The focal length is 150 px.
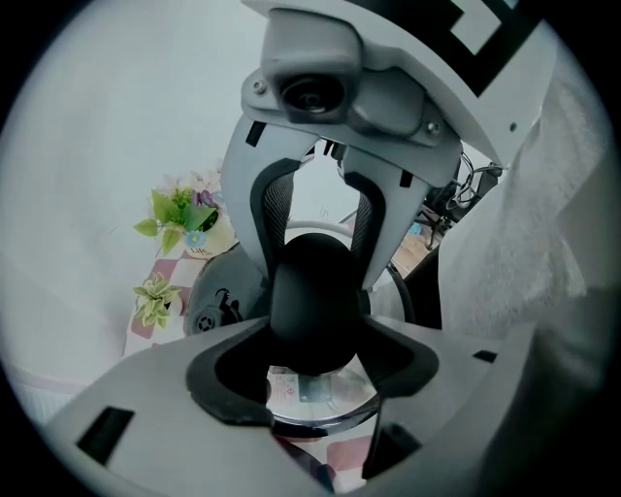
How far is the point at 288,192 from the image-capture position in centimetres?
12.0

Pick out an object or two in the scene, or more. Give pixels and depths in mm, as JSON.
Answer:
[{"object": "black lid handle", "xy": [311, 292], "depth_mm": 91}]

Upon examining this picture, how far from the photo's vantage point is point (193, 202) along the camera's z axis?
0.196 m

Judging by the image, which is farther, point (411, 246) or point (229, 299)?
point (411, 246)

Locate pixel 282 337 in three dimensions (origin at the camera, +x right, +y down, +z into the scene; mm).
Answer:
(-16, 53, 76)

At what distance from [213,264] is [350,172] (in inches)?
5.56

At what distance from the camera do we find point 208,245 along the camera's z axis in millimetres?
269

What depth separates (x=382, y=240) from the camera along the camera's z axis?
0.318 ft

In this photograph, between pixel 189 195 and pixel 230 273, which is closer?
pixel 230 273

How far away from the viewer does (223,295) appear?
0.107 m

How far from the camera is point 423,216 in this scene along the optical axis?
1.690 metres

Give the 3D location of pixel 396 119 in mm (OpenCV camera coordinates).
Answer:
(35, -53, 44)

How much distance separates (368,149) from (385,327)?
0.093 m

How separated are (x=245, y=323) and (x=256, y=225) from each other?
0.212 feet

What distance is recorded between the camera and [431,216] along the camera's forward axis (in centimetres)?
159.3

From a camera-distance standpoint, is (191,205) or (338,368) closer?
(338,368)

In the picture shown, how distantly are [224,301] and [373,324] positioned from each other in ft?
0.358

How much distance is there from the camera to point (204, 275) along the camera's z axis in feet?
0.395
